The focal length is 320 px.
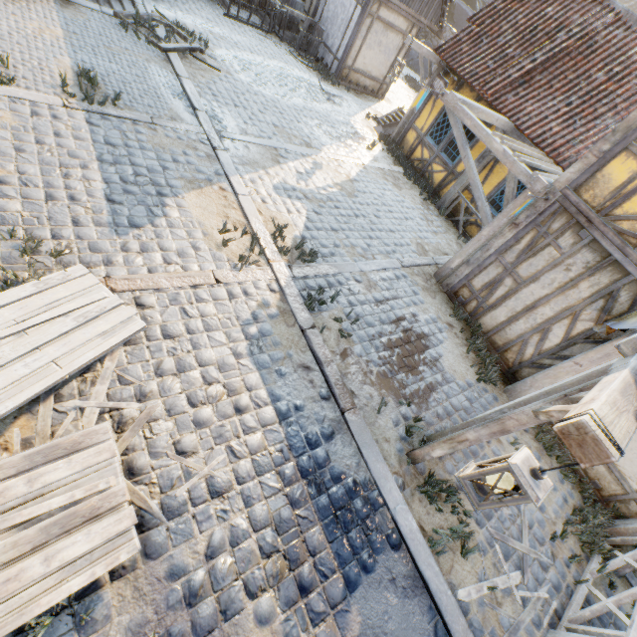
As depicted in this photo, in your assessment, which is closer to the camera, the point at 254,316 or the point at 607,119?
the point at 254,316

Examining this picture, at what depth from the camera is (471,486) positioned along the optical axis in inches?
99.1

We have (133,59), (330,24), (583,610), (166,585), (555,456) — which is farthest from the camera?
(330,24)

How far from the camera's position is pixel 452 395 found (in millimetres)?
5961

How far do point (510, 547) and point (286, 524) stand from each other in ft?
11.6

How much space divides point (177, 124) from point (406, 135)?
26.8 ft

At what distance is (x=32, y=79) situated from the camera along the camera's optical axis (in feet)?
18.7

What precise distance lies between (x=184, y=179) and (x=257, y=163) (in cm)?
203

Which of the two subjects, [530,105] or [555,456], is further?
[530,105]

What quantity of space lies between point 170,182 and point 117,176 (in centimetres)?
82

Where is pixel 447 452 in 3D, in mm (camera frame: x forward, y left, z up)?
(4195, -1698, -1763)

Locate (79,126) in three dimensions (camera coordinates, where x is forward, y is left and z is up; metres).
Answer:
(5.52, 4.15, 3.32)

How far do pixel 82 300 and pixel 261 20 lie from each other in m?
15.3

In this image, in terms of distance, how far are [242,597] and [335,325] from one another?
148 inches

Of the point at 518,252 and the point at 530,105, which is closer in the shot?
the point at 518,252

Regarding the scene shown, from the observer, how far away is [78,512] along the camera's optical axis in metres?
2.69

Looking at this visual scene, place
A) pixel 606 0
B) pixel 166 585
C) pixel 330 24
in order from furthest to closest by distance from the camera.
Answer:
pixel 330 24 > pixel 606 0 > pixel 166 585

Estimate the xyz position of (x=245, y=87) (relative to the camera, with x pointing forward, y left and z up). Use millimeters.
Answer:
(9336, 2144, 6783)

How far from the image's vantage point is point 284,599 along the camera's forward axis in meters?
3.20

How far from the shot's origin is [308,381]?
473cm

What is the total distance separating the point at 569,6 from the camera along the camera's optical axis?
8.80 metres

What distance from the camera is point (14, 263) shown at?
3.82 metres

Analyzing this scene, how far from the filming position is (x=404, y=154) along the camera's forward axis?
11.7 m
